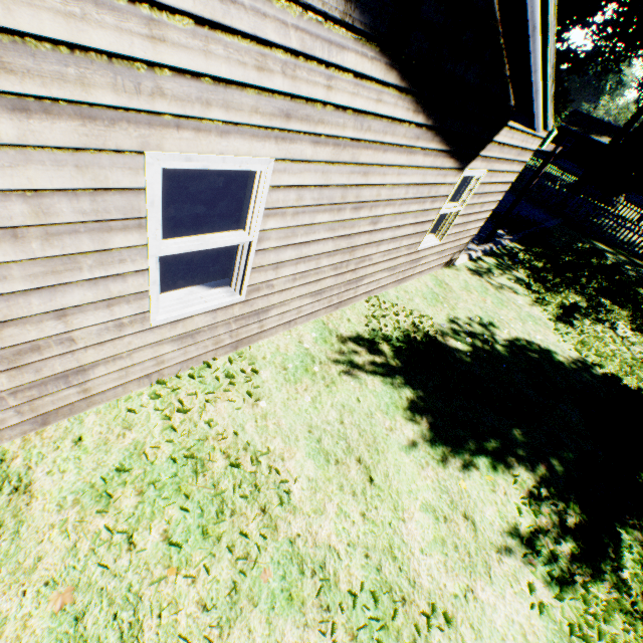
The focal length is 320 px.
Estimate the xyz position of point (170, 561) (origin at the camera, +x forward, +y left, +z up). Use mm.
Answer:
(2652, 1247, -1977)

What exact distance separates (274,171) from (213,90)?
0.81 metres

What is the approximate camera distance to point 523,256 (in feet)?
37.2

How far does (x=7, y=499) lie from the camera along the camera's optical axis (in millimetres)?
2602

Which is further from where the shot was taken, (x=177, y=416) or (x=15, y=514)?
(x=177, y=416)

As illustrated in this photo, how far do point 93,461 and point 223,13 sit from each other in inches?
142

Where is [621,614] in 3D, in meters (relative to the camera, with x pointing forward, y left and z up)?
(3.52, -3.29, -3.21)

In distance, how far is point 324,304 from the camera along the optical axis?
17.2 feet

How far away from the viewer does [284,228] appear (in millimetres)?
3393

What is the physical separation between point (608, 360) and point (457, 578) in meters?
7.25

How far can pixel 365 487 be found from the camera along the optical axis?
3619mm

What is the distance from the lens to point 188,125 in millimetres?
2105

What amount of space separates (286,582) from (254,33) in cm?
414

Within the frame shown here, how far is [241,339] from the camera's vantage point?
4.29 metres

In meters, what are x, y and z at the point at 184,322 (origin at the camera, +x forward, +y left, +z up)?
(3.33, 1.42, -0.01)

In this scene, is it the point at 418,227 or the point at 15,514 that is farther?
the point at 418,227

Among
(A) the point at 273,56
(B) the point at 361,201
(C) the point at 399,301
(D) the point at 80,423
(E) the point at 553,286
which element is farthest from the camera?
(E) the point at 553,286

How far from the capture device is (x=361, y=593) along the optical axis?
2.91m

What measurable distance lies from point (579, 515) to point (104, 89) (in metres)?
6.50

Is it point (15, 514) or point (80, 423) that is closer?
point (15, 514)

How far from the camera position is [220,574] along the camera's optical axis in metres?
2.70

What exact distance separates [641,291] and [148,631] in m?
18.1

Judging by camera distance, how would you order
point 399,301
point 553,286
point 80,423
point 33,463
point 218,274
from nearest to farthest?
point 33,463, point 80,423, point 218,274, point 399,301, point 553,286
